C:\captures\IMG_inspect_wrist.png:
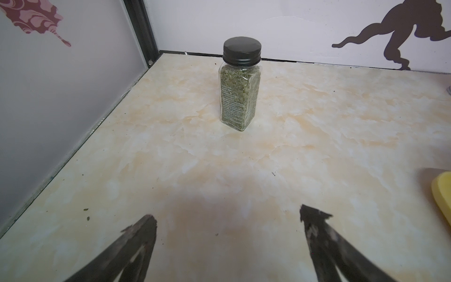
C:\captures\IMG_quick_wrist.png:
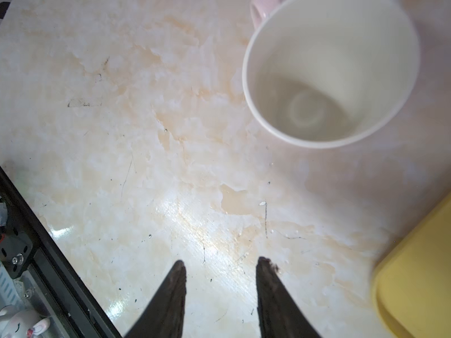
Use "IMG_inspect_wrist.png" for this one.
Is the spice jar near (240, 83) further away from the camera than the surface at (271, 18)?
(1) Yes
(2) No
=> (2) No
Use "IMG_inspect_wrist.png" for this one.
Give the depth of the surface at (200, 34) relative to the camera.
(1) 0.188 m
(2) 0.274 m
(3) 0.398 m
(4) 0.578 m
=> (3) 0.398 m
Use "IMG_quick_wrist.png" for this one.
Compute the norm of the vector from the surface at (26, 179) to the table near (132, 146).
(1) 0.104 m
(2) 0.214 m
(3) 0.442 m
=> (2) 0.214 m
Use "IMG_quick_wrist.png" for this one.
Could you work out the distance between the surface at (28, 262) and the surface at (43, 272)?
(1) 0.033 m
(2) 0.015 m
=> (1) 0.033 m
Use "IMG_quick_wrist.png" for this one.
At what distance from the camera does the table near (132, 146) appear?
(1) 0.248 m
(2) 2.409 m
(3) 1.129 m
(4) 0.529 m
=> (1) 0.248 m
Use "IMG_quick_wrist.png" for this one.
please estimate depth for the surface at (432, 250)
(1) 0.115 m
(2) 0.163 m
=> (2) 0.163 m
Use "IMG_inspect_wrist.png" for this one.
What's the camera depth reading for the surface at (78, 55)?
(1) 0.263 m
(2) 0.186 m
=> (1) 0.263 m
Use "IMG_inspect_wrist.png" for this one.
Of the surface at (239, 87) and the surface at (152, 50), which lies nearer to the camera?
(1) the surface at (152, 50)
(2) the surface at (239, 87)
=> (2) the surface at (239, 87)
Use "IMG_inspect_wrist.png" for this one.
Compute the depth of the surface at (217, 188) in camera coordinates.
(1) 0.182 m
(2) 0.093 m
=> (1) 0.182 m
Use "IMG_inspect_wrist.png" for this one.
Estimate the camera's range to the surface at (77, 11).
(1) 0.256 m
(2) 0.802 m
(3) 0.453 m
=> (1) 0.256 m
